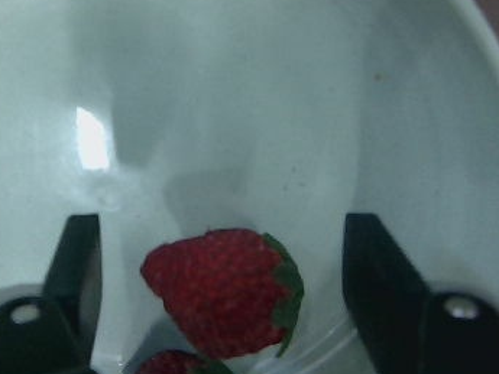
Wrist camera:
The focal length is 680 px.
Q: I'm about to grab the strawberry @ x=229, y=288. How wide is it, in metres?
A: roughly 0.036 metres
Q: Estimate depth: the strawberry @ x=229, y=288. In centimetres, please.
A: roughly 16.6 centimetres
